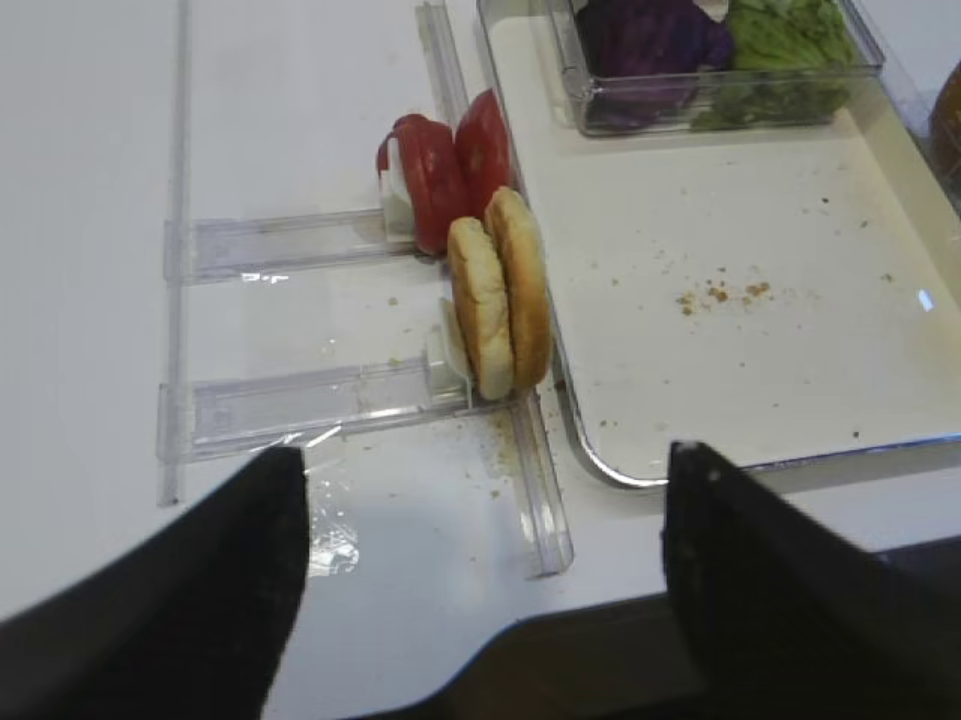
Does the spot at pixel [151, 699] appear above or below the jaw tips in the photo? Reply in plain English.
The spot at pixel [151, 699] appears below the jaw tips in the photo.

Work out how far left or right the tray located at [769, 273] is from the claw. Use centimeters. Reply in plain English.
From here, 16.9 centimetres right.

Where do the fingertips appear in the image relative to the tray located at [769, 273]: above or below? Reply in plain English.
In the image, the fingertips are below the tray located at [769, 273].

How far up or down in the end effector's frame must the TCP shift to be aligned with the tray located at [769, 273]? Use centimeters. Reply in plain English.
It's 5.9 centimetres down.

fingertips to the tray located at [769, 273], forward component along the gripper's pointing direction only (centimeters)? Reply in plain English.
Looks like 30.6 centimetres.

